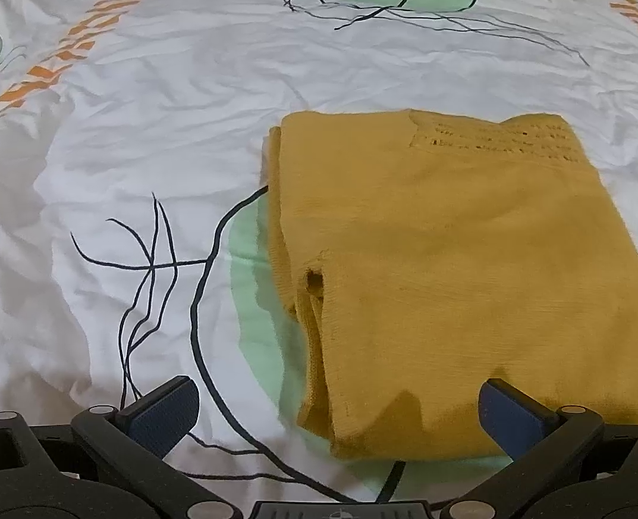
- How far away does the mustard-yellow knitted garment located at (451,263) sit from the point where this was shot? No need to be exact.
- 21cm.
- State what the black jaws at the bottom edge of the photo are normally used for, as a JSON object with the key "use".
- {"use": "gripping and picking up objects"}
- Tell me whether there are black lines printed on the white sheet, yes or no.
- Yes, there are.
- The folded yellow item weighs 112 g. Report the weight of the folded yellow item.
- 112 g
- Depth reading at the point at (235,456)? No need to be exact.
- 18cm.
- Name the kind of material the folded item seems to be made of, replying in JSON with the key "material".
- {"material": "fabric"}
